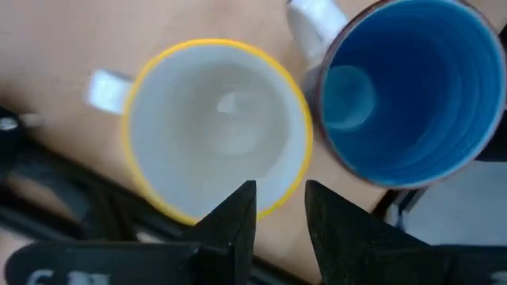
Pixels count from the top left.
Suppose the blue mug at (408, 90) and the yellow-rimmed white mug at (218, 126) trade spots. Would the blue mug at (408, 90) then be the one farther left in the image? yes
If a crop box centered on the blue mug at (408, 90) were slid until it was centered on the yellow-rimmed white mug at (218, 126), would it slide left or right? left
